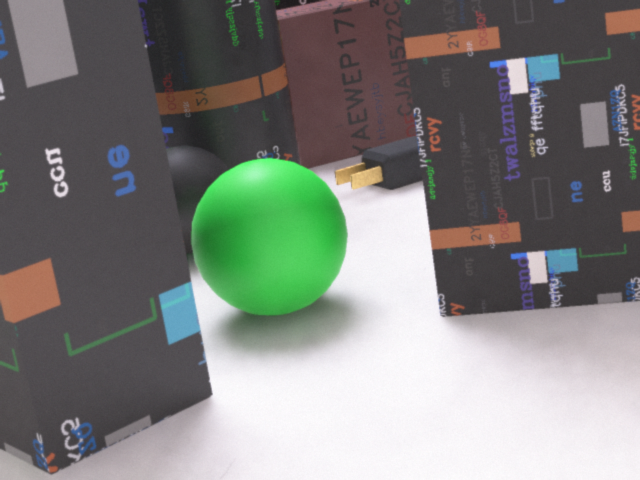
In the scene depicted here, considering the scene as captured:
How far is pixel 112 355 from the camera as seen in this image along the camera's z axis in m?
0.342

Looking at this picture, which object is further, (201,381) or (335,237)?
(335,237)

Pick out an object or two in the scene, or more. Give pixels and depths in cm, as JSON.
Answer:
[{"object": "charger", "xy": [385, 166], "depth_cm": 54.5}, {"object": "ball", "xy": [269, 237], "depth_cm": 39.5}]

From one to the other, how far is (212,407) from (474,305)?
91mm

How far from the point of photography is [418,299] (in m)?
0.418

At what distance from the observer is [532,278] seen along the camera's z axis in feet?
1.280

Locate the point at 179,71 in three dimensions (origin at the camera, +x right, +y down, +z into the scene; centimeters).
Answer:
(-5.8, -7.0, 52.3)

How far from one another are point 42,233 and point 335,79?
11.91 inches

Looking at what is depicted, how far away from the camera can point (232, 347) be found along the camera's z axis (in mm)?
402

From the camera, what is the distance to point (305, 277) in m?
0.401

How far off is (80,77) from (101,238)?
43 millimetres

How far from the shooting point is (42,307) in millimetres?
325

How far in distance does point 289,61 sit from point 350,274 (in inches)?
6.78

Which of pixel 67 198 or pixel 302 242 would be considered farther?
pixel 302 242

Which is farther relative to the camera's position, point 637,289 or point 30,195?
point 637,289

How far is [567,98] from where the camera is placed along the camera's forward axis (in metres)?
0.371

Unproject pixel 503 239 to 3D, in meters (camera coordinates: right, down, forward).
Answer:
(0.056, 0.000, 0.388)

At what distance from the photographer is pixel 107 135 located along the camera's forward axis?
33.2 centimetres
